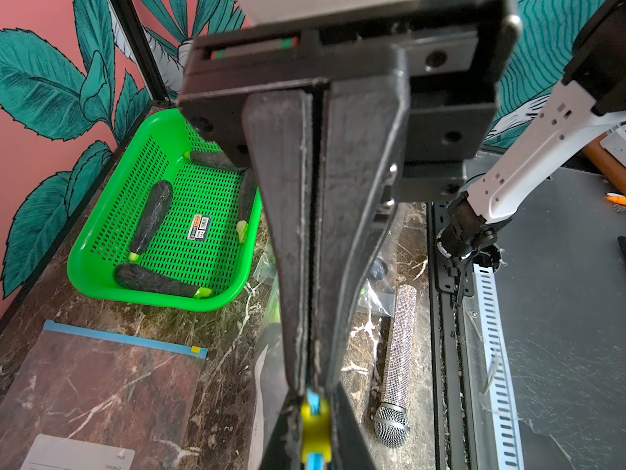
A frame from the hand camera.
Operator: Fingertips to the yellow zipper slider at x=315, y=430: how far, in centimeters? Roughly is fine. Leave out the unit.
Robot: 2
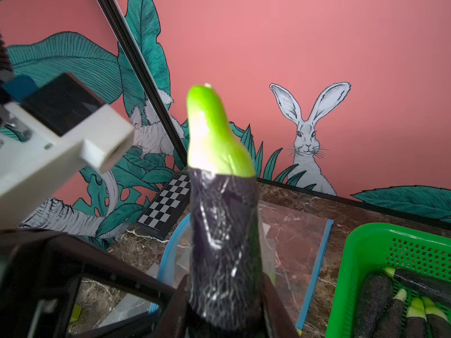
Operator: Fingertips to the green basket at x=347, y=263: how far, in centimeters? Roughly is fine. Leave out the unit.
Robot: 32
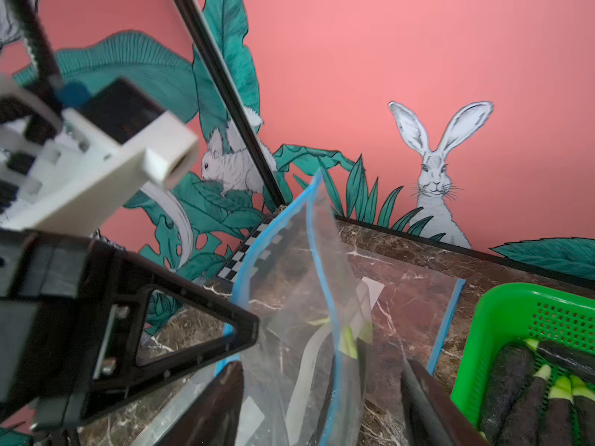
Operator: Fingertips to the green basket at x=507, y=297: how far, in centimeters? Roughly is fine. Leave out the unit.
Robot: 37
